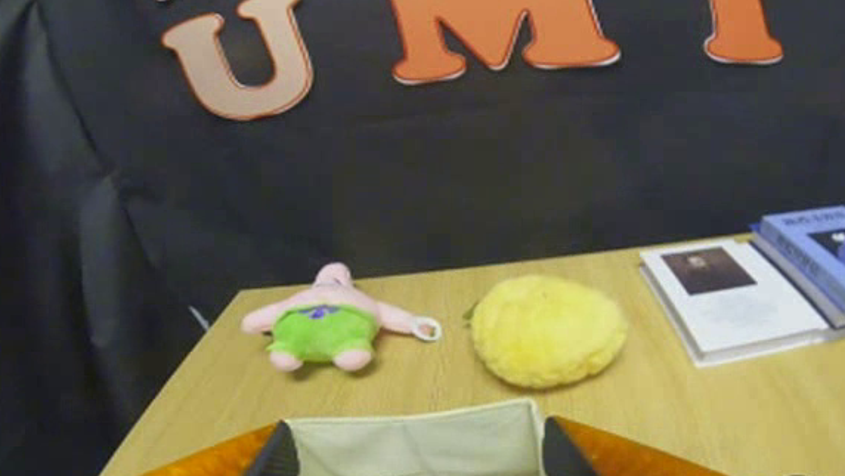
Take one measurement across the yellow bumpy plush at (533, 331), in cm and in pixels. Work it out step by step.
Physical size: about 16.5 cm
Opposite edges: (471, 331), (627, 331)
Size in pixels = 627 - 471 = 156 px
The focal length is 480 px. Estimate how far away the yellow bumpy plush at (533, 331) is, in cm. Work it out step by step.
Depth = focal length * physical size / size in pixels = 480 * 16.5 / 156 = 50.8 cm
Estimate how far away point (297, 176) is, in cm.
81.8
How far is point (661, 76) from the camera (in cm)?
62.7
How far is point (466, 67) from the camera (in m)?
0.670
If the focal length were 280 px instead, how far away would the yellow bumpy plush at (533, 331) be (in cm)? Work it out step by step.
Depth = focal length * physical size / size in pixels = 280 * 16.5 / 156 = 29.6 cm
